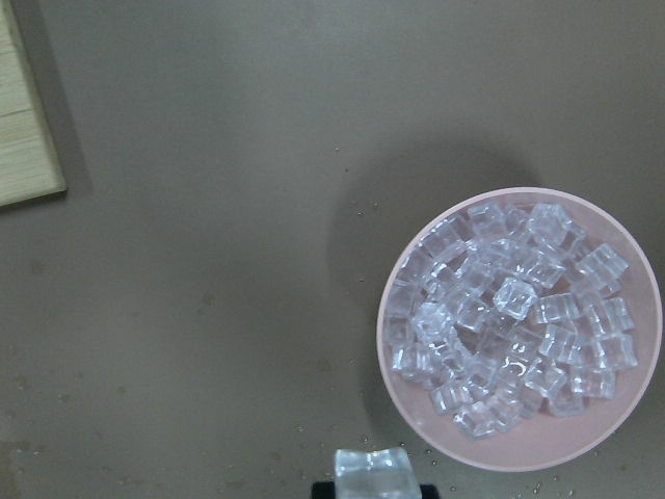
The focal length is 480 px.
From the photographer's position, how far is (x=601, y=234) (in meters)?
0.342

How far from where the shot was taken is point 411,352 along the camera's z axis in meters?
0.367

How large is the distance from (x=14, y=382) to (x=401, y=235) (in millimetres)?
355

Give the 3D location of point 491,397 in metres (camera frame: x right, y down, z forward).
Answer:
(0.122, 0.116, 0.372)

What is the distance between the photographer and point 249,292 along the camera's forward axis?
412 millimetres

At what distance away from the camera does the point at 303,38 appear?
1.288 feet

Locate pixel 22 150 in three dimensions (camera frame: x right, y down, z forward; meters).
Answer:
(-0.244, -0.077, 0.375)

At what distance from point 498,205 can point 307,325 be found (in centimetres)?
18.6

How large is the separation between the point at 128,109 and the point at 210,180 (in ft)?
0.283

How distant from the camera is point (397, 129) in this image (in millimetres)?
404

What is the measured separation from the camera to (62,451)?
41.8cm

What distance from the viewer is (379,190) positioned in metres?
0.408

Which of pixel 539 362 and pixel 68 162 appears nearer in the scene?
pixel 539 362

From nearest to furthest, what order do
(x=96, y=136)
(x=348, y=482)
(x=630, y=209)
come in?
(x=348, y=482), (x=96, y=136), (x=630, y=209)

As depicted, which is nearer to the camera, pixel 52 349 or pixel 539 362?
pixel 539 362

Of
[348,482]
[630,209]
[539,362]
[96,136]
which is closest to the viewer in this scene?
[348,482]

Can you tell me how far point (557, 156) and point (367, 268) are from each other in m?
0.189

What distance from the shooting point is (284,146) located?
1.315ft

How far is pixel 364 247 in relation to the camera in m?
0.412

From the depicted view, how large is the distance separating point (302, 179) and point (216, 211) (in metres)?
0.077

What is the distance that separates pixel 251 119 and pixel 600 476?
1.471 feet

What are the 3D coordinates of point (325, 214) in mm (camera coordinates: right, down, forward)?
(-7, -28, 408)

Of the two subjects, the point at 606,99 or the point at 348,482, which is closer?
the point at 348,482
